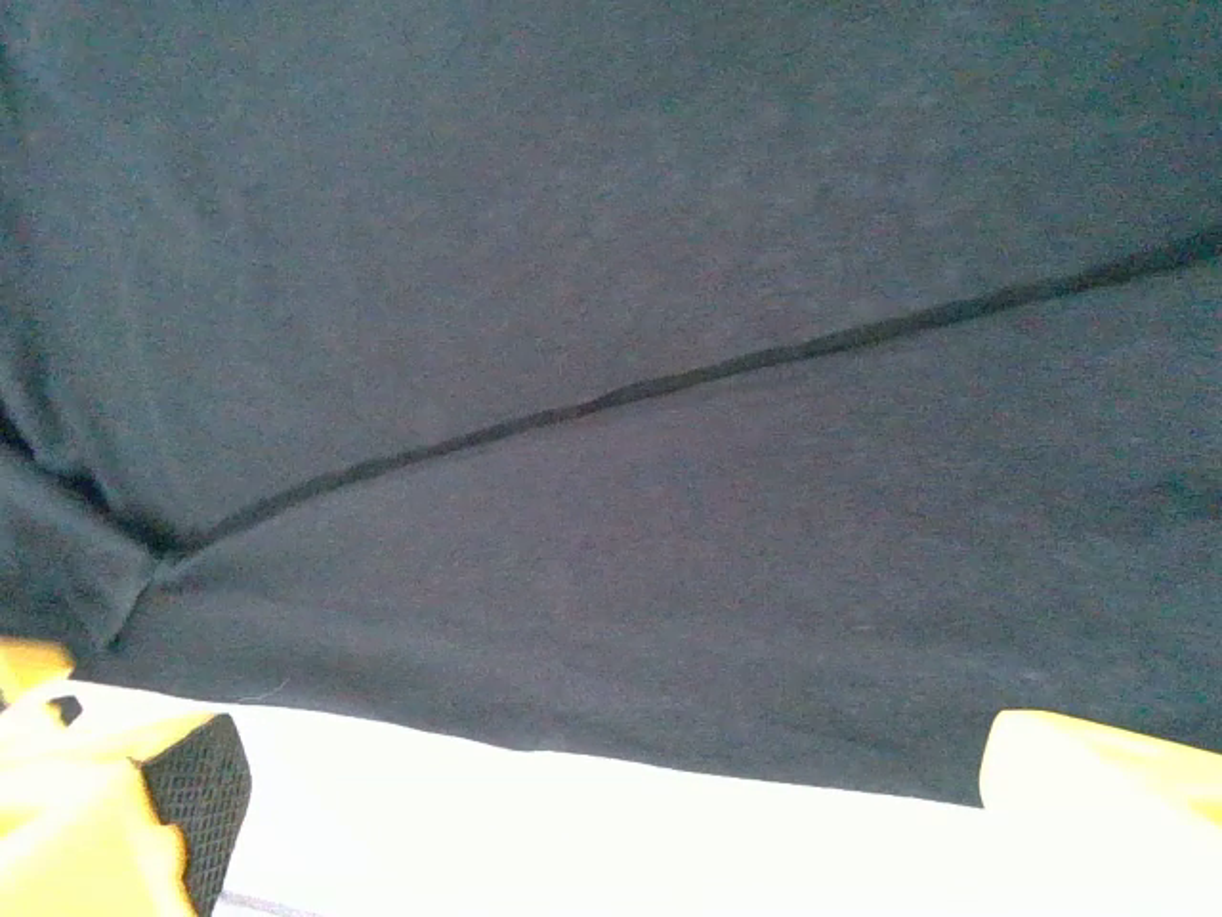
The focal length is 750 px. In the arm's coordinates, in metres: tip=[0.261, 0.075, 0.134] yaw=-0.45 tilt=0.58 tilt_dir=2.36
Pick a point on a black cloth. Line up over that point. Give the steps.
Black cloth: at (631, 287)
Spot straight below the gripper: (862, 491)
Offset right in the image ~ -0.068 m
Offset up in the image ~ 0.051 m
Image right, in the arm's axes = (cos(yaw), sin(yaw)) = (cos(-0.45), sin(-0.45)) = (0.900, -0.435)
Image up, in the arm's axes = (-sin(yaw), cos(yaw)) = (0.435, 0.900)
Move = offset right * image right + offset up * image up = -0.068 * (0.900, -0.435) + 0.051 * (0.435, 0.900) = (-0.039, 0.075) m
Goal = tip + move = (0.261, 0.075) + (-0.039, 0.075) = (0.222, 0.150) m
Distance to move = sqrt((-0.039)**2 + 0.075**2) = 0.085 m
Already lined up (within 0.02 m)? 0.085 >= 0.02, so no
